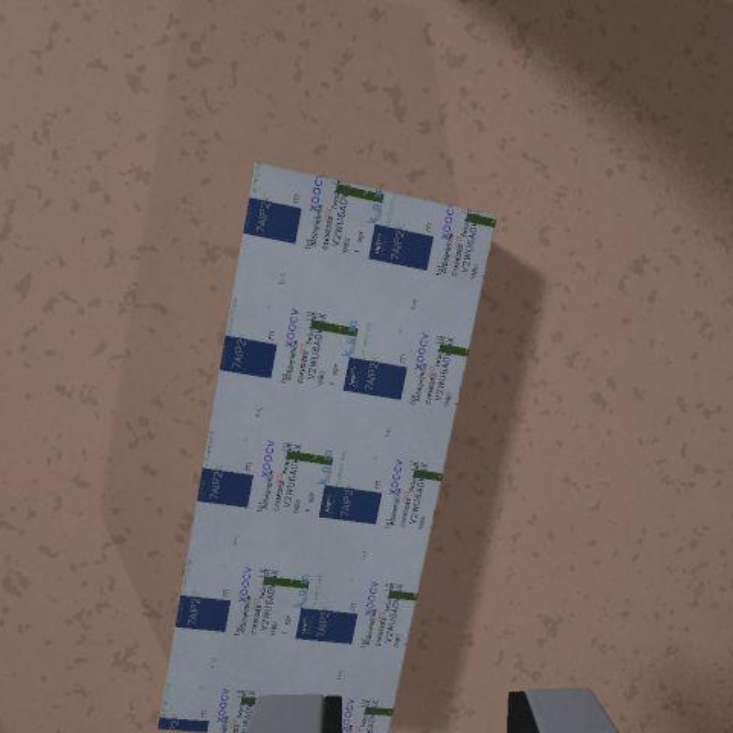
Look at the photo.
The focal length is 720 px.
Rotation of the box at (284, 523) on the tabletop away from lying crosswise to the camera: 79 degrees
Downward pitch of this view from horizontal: 78 degrees
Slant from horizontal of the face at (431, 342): 0 degrees
